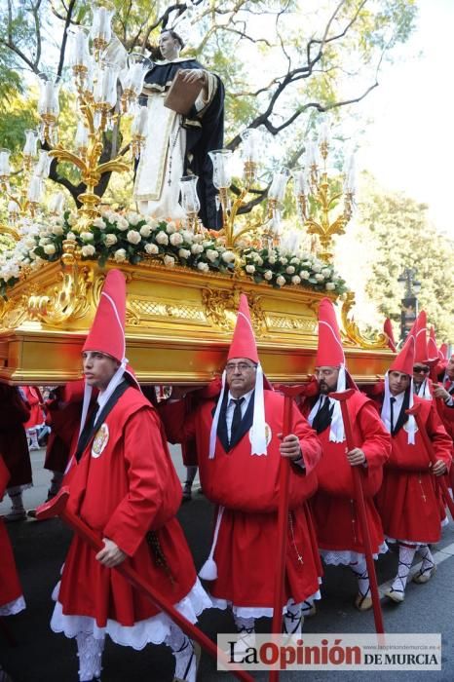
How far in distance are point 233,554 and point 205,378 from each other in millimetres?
1107

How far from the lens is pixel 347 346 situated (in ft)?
15.1

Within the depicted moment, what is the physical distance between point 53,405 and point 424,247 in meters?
27.8

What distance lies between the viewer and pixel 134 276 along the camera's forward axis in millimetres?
3357

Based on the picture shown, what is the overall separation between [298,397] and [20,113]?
8.05 metres

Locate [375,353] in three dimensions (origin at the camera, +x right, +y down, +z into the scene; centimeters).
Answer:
(141, 12, 464)

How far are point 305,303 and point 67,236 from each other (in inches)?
91.6

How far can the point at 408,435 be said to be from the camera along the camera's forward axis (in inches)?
162

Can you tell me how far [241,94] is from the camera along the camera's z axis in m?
11.8

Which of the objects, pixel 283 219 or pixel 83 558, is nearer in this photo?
pixel 83 558

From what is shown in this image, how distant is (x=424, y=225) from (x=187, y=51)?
21319 millimetres

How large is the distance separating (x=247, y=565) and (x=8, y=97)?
9.35m

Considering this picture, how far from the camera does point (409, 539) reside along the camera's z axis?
4.04m

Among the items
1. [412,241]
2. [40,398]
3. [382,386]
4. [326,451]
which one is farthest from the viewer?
[412,241]

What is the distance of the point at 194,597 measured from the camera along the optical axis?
262 cm

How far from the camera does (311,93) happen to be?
1251cm

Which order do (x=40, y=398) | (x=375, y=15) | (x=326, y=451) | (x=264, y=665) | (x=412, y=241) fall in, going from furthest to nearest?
(x=412, y=241) > (x=375, y=15) > (x=40, y=398) > (x=326, y=451) > (x=264, y=665)

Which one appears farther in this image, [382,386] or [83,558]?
[382,386]

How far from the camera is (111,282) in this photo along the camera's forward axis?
8.64 ft

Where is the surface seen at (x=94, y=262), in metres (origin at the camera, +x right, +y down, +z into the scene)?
(-0.86, -0.51, 3.15)

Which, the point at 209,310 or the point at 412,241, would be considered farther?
the point at 412,241

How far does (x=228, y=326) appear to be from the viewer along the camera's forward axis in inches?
147

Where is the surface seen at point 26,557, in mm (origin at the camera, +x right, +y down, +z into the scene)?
(-1865, 2019, 4539)
